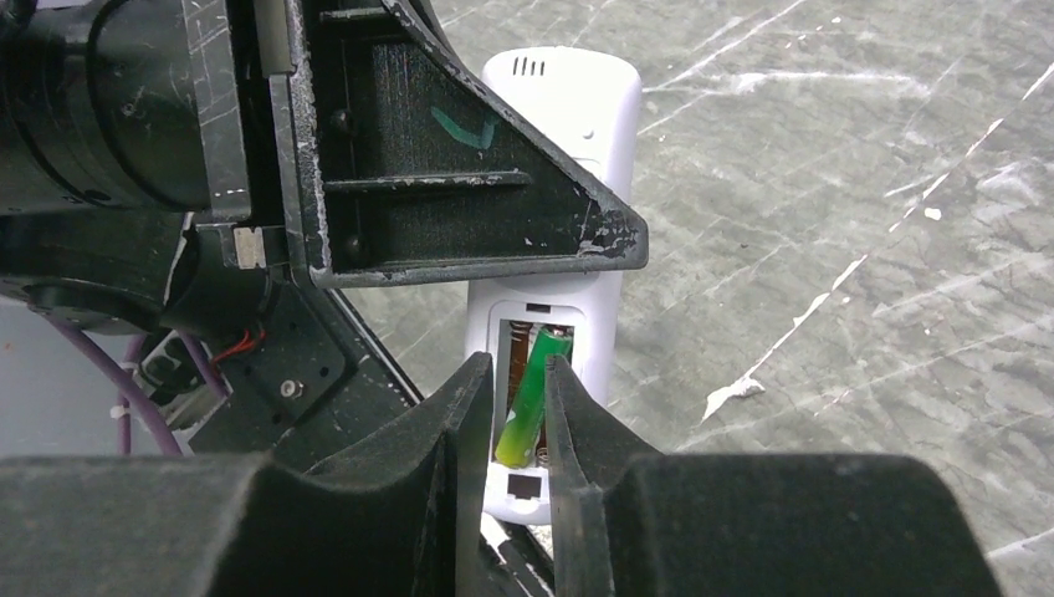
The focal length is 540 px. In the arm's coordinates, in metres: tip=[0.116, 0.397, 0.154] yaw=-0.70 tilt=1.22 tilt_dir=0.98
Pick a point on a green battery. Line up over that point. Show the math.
Green battery: at (513, 453)
Where the gripper would land: (526, 369)
Gap right in the image ≈ -0.008 m
Gap up in the image ≈ -0.023 m
Image right, in the arm's axes = (cos(yaw), sin(yaw)) = (cos(-0.70), sin(-0.70)) = (0.765, -0.644)
Image up, in the arm's axes = (-sin(yaw), cos(yaw)) = (0.644, 0.765)
Move = gap right * image right + gap up * image up = -0.008 * (0.765, -0.644) + (-0.023) * (0.644, 0.765) = (-0.021, -0.012) m
Target = tip + move = (0.116, 0.397) + (-0.021, -0.012) = (0.095, 0.385) m
Distance to move = sqrt((-0.021)^2 + (-0.012)^2) = 0.024 m
Lined up already (within 0.02 m)? 0.024 >= 0.02, so no
